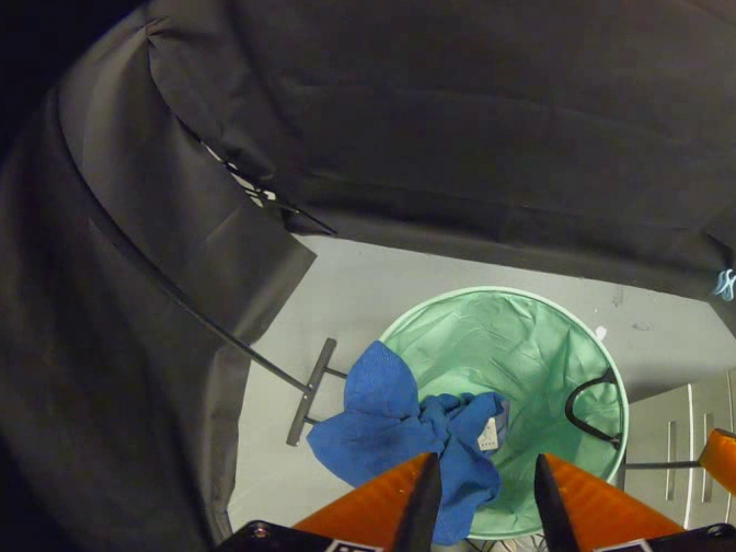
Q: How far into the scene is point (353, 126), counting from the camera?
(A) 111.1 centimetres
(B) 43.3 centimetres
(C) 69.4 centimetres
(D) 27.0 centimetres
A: C
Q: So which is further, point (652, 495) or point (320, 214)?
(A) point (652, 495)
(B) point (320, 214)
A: B
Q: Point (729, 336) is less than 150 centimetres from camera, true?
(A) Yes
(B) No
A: A
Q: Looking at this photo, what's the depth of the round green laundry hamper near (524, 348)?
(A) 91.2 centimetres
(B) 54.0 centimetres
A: B
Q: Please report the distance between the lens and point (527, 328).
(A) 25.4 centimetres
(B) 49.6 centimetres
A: B
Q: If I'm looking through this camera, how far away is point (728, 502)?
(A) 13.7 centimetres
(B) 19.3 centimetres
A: B
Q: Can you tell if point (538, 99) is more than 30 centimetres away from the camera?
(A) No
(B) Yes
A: B
